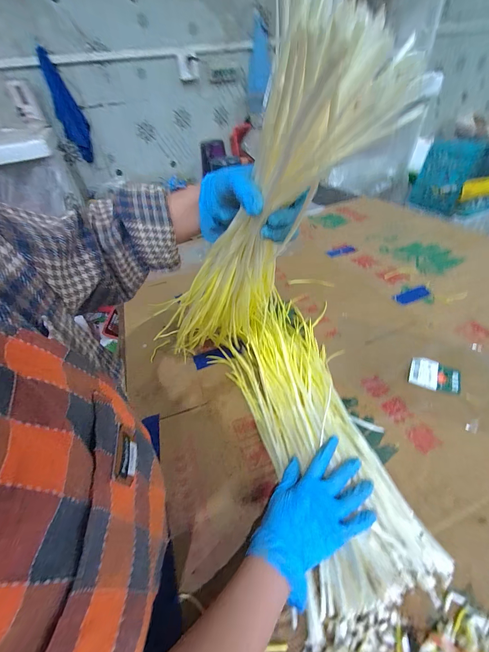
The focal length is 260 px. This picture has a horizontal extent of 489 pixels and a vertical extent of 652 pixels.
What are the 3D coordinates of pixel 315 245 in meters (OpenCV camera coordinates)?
(0.251, -0.285, 0.927)

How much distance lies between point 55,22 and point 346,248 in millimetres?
1297

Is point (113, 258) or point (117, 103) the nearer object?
point (113, 258)

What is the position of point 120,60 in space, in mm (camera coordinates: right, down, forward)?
(-496, -1062, 1045)

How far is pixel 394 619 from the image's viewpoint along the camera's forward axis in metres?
0.28

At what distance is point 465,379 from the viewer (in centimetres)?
48.1

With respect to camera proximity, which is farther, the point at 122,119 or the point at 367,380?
the point at 122,119

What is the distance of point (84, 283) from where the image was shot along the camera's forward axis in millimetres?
298

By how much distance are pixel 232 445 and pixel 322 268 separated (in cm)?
58.6

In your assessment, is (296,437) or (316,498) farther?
(296,437)

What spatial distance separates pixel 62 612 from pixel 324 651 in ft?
0.95

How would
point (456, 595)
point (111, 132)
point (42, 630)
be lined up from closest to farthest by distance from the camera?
point (42, 630) → point (456, 595) → point (111, 132)

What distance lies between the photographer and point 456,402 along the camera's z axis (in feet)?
1.48

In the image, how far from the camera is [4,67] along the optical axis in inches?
37.21

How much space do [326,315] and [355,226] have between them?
594 millimetres

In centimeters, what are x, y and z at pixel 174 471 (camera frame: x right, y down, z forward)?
(-11.1, 23.0, 41.2)

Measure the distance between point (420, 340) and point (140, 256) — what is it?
0.57 m

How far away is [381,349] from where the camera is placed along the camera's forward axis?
0.56m

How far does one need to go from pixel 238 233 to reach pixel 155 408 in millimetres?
381

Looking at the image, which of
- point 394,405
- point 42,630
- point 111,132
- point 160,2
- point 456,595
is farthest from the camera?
point 111,132

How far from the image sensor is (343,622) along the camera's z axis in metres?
0.28

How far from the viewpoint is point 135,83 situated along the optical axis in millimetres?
1109

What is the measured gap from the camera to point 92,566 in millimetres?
153
